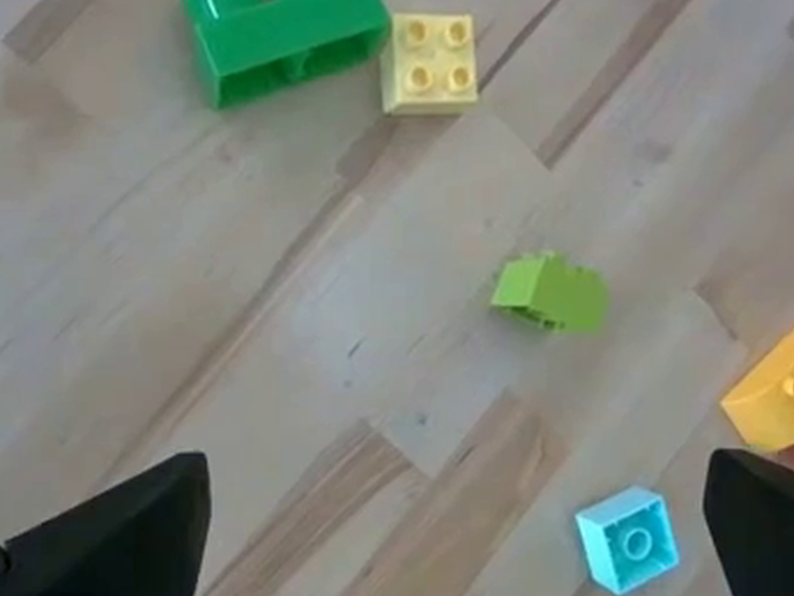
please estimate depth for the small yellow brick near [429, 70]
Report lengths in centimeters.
Looks like 26.8 cm.
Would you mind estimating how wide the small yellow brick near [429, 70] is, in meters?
I'd say 0.034 m.
